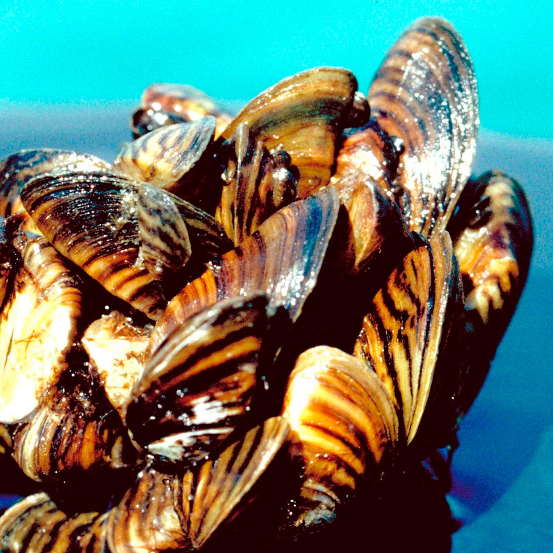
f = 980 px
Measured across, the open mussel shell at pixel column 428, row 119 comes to 1.2 cm.
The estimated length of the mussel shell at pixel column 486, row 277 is 2.4 cm.
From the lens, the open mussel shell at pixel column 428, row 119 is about 10.7 cm away.
